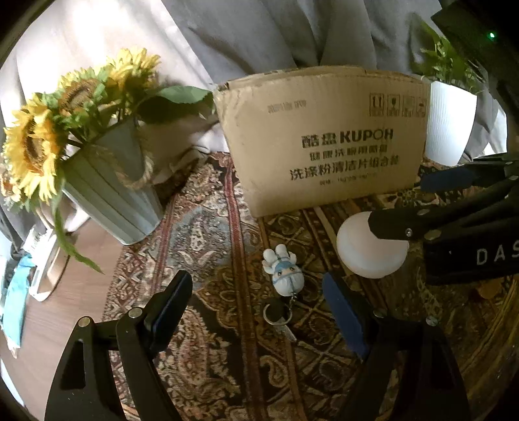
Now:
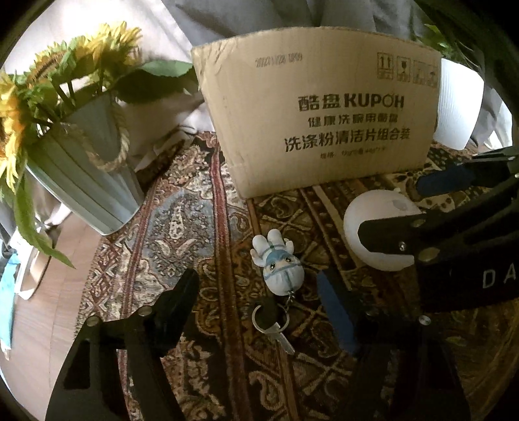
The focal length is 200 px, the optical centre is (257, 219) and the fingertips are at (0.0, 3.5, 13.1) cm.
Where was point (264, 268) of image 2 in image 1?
[273, 275]
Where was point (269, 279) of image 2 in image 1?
[276, 284]
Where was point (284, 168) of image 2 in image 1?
[290, 193]
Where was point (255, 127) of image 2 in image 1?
[266, 161]
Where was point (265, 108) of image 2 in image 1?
[275, 145]
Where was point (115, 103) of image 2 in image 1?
[139, 126]
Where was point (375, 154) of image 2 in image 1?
[367, 179]
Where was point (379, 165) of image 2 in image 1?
[371, 188]
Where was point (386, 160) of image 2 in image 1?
[377, 183]
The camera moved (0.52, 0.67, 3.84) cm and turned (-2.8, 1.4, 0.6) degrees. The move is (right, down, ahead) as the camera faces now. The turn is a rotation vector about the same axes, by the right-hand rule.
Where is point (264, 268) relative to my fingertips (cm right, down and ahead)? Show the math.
In image 1: (273, 275)
Lens distortion: small
With the camera's turn undone = (273, 275) rotated by (2.8, -1.4, -0.6) degrees = (268, 264)
Shift in x = 268 - 264 = 4 px, too small to triangulate
Depth by eye ≈ 12.6 cm
Right of the camera = (x - centre x) × depth / focal length = (264 - 257) × 12.6 / 200 = 0.4 cm
Down from the camera = (y - centre y) × depth / focal length = (268 - 219) × 12.6 / 200 = 3.1 cm
Offset = (right, down, depth) - fingertips = (0.4, 3.1, 12.6) - (0.0, 3.5, 13.1) = (0.4, -0.4, -0.5) cm
Is that point where the fingertips would close? yes
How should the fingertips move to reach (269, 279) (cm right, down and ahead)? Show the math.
In image 1: (276, 284)
Lens distortion: small
With the camera's turn undone = (276, 284) rotated by (2.8, -1.4, -0.6) degrees = (271, 273)
Shift in y = 273 - 279 = -6 px, too small to triangulate
Depth by eye ≈ 11.9 cm
Right of the camera = (x - centre x) × depth / focal length = (269 - 257) × 11.9 / 200 = 0.7 cm
Down from the camera = (y - centre y) × depth / focal length = (279 - 219) × 11.9 / 200 = 3.6 cm
Offset = (right, down, depth) - fingertips = (0.7, 3.6, 11.9) - (0.0, 3.5, 13.1) = (0.7, 0.1, -1.2) cm
Is that point where the fingertips would close? yes
